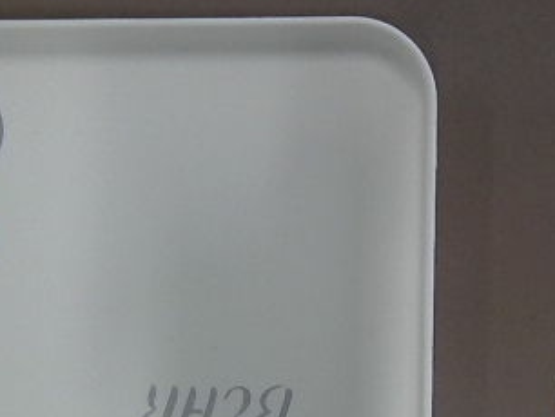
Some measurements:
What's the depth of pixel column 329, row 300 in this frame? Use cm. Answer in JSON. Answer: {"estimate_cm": 34.3}
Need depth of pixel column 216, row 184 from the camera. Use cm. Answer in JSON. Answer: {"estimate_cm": 35.4}
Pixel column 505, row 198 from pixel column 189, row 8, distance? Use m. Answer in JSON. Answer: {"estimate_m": 0.151}
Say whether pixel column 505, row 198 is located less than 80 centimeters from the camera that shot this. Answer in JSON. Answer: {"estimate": true}
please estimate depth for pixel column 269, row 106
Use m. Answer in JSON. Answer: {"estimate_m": 0.350}
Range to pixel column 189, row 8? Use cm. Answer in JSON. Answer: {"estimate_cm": 36.0}
